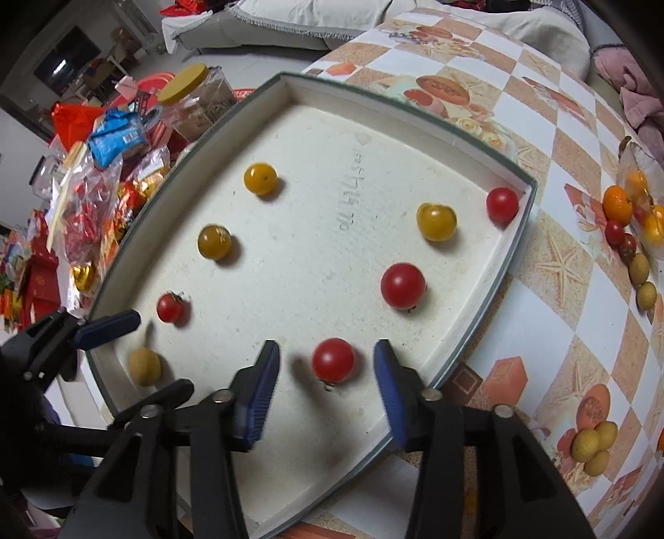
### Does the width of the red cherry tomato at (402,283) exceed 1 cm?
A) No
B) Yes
B) Yes

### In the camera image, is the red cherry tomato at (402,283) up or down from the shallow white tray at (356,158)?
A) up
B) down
B) down

